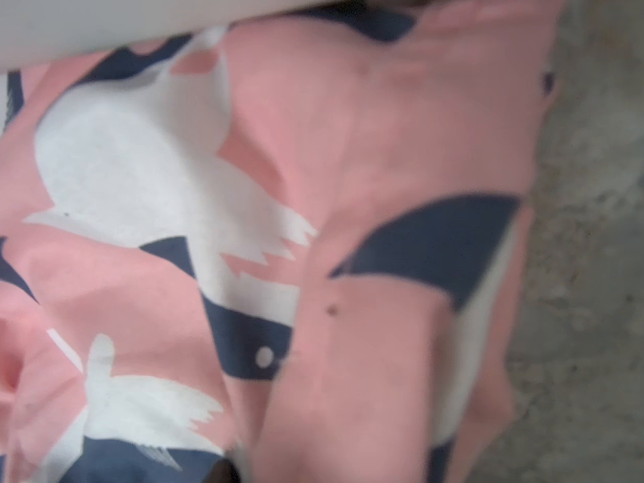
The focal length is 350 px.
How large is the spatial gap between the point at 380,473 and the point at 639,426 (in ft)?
0.215

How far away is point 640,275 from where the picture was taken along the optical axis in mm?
82

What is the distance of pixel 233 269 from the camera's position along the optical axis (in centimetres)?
7.6

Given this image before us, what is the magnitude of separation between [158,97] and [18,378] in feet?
0.338

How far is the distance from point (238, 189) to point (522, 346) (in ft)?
0.253

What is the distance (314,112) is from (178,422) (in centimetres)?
7.9

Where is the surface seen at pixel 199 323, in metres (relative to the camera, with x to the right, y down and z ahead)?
(-0.032, 0.020, 0.086)

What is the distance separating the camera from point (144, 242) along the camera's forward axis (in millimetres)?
83

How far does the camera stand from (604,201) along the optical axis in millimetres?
84

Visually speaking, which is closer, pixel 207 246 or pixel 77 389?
pixel 207 246

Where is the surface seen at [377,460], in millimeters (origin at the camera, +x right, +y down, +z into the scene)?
(10, 38, 61)

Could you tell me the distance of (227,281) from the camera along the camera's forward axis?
0.076 metres

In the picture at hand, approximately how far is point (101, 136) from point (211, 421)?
0.228ft

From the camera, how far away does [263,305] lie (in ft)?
0.258

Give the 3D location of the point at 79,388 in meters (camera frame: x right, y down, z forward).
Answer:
(-0.075, 0.042, 0.097)

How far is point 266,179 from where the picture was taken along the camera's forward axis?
7.5 cm

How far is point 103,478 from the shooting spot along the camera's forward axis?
89 millimetres

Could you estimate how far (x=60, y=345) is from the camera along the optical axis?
97 millimetres
